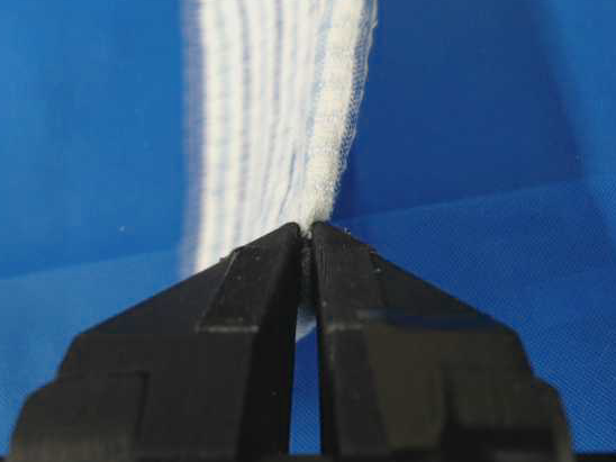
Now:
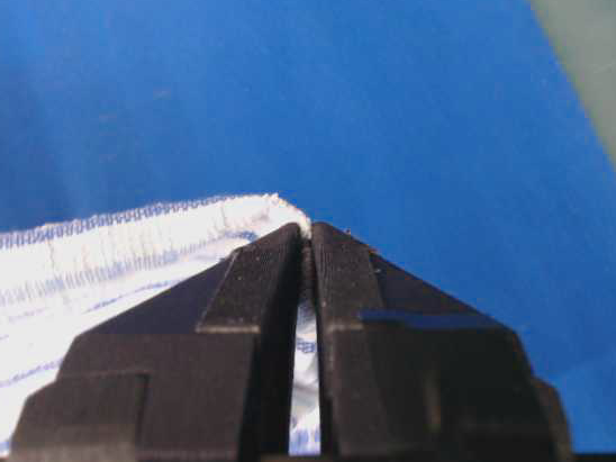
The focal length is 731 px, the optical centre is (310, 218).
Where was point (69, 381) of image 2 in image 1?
on the gripper
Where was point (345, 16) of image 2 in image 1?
out of view
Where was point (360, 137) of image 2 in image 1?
out of view
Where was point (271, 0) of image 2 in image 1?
out of view
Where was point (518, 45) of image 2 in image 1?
out of view
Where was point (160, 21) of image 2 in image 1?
out of view
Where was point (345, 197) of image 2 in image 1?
out of view
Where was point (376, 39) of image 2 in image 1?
out of view
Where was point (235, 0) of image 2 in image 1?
out of view
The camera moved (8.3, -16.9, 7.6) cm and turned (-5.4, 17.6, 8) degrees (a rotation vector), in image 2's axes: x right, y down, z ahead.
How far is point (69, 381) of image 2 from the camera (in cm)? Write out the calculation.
Same point in image 1: it moves with the camera, so can't triangulate
Depth by eye ≈ 7.3 cm
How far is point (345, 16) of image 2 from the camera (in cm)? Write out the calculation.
Same point in image 1: out of view, so can't triangulate
Depth by eye ≈ 31.8 cm
